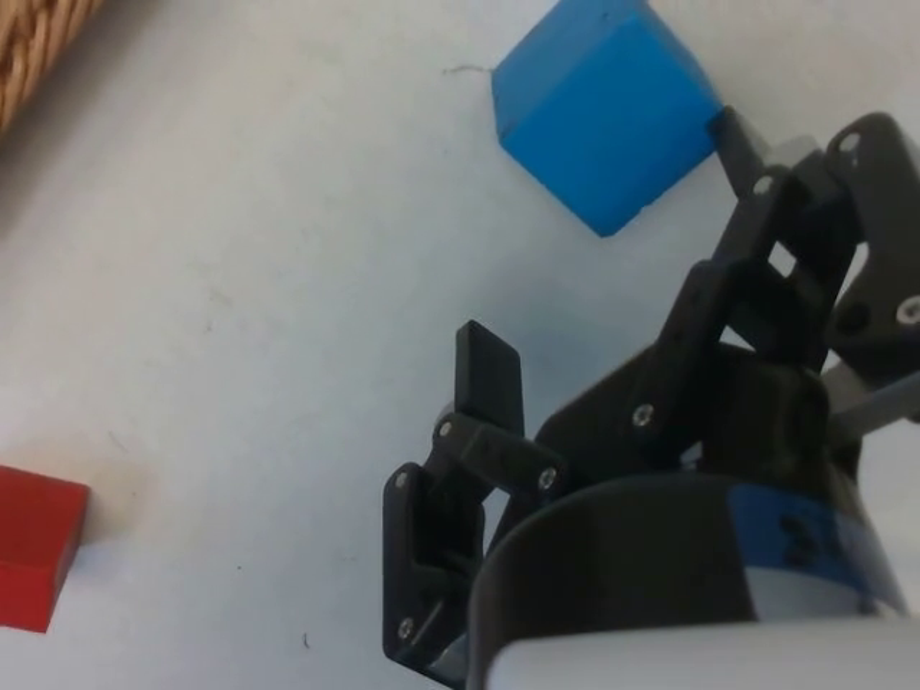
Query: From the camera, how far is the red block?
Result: approx. 0.391 meters
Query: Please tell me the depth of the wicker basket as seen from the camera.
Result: approx. 0.218 meters
